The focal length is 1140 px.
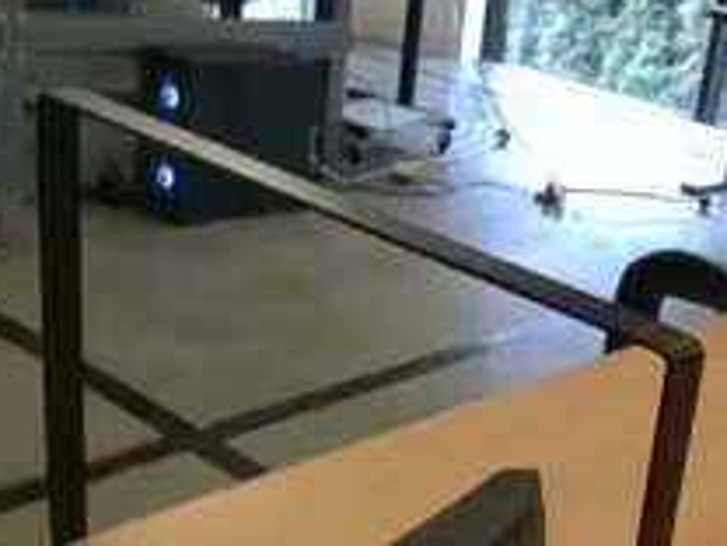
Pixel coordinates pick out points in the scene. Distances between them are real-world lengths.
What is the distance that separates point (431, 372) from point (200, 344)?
1.733ft

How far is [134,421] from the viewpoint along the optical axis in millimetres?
2430

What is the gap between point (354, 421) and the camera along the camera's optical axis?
8.236 ft

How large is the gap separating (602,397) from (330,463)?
0.14 m

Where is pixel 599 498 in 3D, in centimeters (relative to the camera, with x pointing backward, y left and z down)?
(-41.3, -8.7, 8.4)

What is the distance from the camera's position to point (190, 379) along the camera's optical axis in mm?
2601

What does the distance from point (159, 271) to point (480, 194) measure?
3.703 feet

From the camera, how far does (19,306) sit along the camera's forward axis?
300.7cm

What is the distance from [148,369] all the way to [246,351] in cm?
22.8

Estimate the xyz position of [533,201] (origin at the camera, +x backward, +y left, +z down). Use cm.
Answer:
(-381.1, -57.0, -24.1)

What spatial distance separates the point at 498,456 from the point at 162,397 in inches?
83.83

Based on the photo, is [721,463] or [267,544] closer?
[267,544]

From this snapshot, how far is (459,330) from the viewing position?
9.873 feet

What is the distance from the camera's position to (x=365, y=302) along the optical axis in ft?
10.25

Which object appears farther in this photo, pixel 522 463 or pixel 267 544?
pixel 522 463

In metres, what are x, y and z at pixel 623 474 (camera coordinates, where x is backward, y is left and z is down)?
(-0.433, -0.101, 0.079)

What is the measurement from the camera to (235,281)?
3.21m

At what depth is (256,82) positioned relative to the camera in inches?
131.47

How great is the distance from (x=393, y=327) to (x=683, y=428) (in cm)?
278.9

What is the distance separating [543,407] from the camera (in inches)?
19.30
